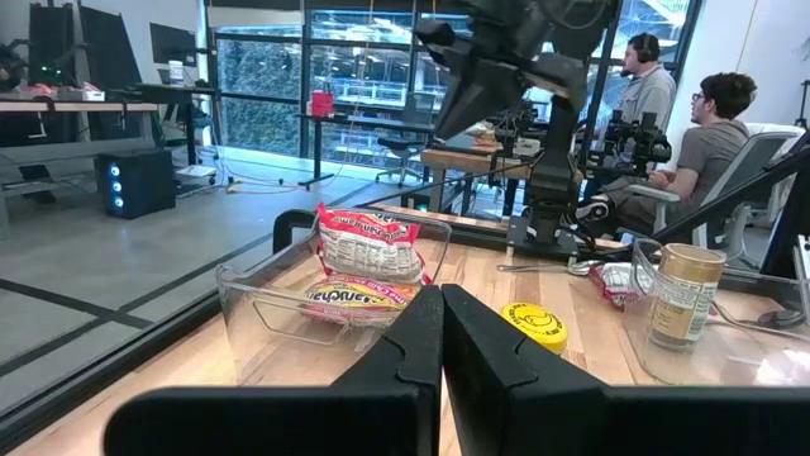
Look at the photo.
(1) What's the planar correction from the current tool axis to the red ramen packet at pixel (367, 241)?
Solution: 5.6 centimetres to the left / 10.9 centimetres down
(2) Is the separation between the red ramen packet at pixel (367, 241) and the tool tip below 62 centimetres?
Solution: Yes
